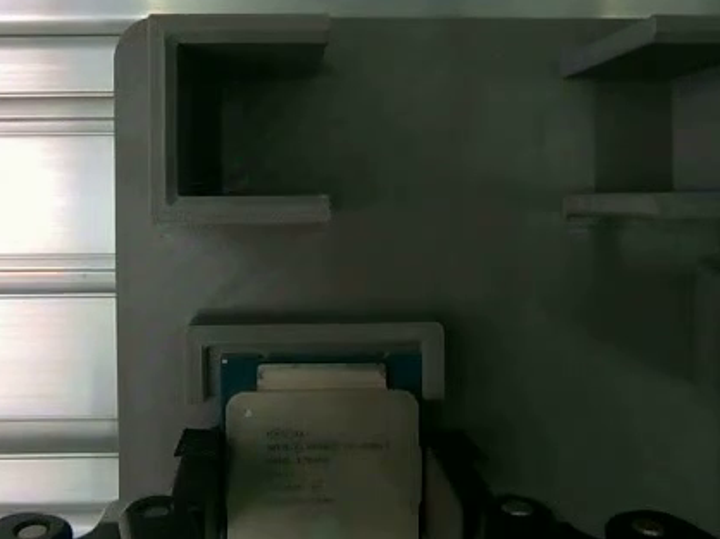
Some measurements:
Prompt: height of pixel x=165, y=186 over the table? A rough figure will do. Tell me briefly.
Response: It's 4cm up.

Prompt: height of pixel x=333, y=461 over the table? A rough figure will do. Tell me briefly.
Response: It's 2cm up.

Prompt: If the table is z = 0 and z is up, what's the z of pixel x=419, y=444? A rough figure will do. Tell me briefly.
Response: Its height is 2cm.

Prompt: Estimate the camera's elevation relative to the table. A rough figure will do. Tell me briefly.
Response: The camera is at 17cm.

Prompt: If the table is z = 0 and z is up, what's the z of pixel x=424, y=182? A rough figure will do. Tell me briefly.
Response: Its height is 0cm.

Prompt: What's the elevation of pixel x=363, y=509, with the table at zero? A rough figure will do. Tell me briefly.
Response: It's 2cm up.

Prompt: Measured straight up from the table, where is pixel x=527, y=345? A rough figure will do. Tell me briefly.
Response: It's 0cm up.

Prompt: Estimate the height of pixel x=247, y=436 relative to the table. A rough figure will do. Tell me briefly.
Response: It's 2cm up.

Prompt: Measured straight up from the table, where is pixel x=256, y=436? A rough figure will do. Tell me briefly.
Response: It's 2cm up.

